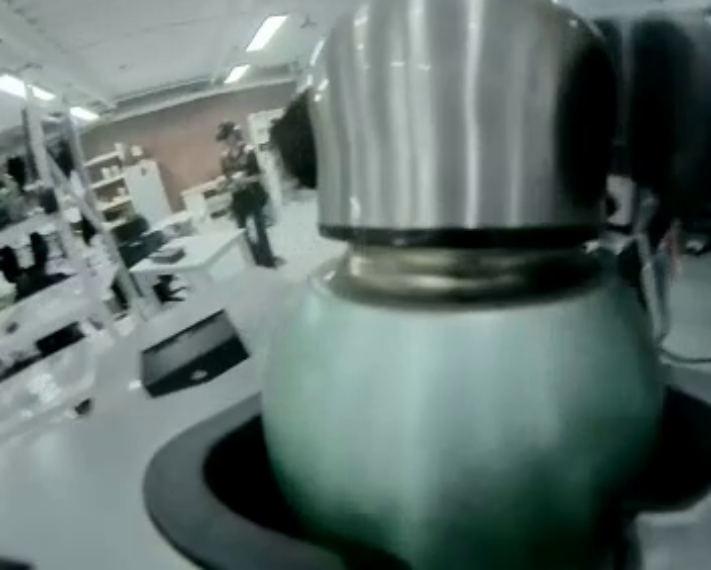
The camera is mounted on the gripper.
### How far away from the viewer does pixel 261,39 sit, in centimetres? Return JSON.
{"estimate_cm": 285.1}

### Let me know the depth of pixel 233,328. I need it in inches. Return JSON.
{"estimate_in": 29.2}

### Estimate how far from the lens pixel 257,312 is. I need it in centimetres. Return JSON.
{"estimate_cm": 92.7}

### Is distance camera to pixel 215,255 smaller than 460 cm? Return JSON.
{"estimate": true}

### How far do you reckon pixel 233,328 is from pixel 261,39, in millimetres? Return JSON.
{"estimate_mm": 3584}

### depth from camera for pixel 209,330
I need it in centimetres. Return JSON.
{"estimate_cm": 76.4}

